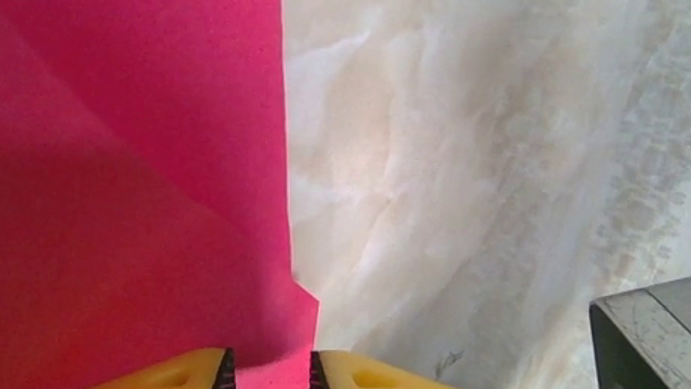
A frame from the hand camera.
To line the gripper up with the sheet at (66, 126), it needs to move 0.9 in to the left.
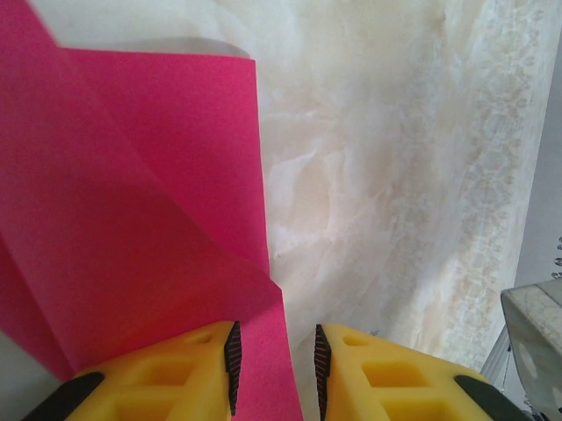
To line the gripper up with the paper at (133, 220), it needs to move 1.2 in to the left.
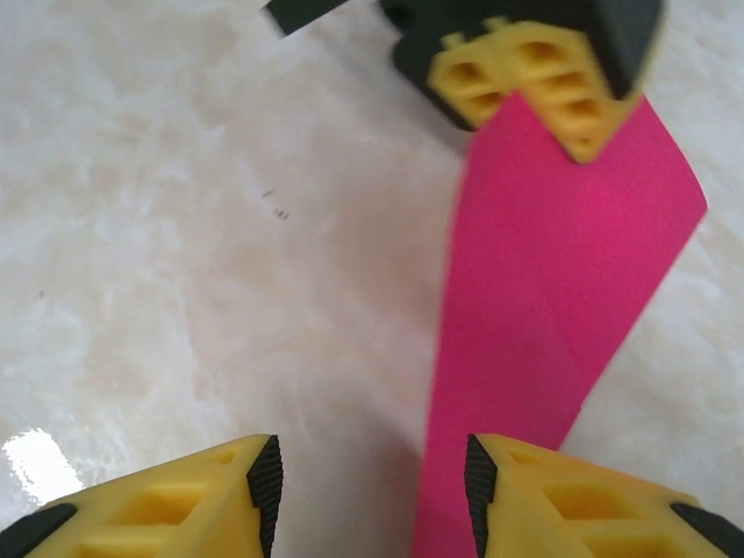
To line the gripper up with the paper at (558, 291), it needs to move 2.2 in to the right.
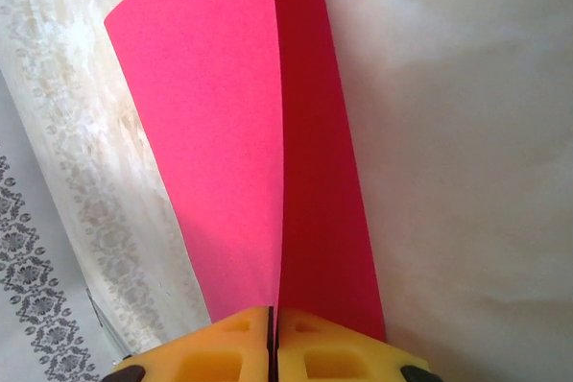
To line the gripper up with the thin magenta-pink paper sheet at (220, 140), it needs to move 0.6 in to the left.
